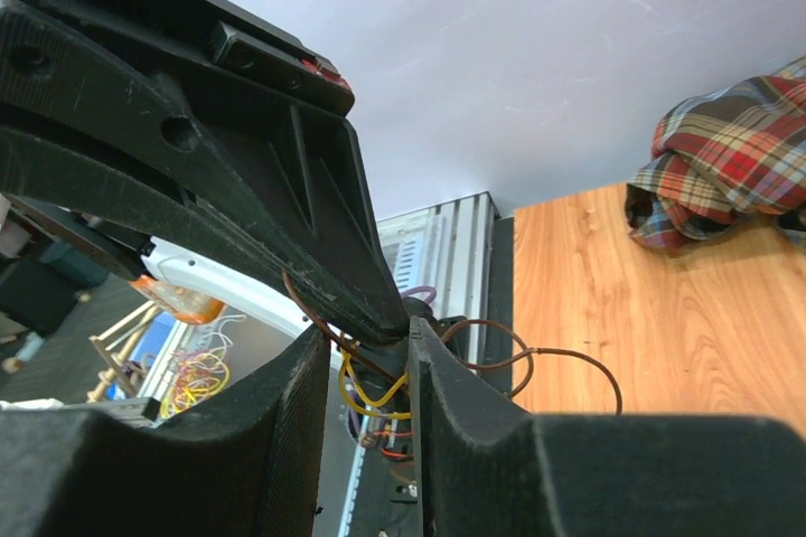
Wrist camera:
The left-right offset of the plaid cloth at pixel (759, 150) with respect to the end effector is 30 cm right.
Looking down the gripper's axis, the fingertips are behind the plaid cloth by 24 cm.
